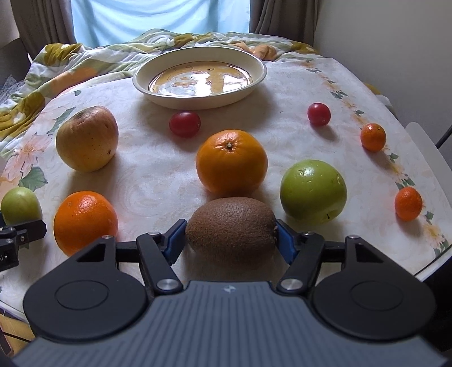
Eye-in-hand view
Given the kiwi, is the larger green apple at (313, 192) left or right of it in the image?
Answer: right
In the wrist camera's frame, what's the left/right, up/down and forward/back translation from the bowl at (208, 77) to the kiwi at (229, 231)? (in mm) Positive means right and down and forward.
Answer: +33, +182, -196
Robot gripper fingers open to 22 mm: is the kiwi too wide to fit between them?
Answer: yes
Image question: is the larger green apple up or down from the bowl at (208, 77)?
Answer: down
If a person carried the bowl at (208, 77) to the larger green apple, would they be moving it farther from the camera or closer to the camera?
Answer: closer
